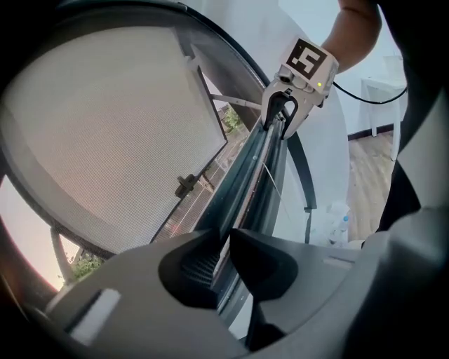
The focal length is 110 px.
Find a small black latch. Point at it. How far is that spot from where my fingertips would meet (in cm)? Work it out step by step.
Where the fingertips would meet: at (231, 226), depth ≈ 11.0 cm
Small black latch: at (186, 184), depth ≈ 45.5 cm
Ahead = object depth − fingertip depth = 45.5 − 11.0 = 34.5 cm
Right of the fingertips ≈ -17.5 cm
Down from the fingertips ≈ -2.5 cm
Straight-line distance = √(ahead² + right² + down²) = √(34.5² + (-17.5)² + (-2.5)²) = 38.8 cm
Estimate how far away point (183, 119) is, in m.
0.425
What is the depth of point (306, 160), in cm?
55.0
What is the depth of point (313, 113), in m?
0.365
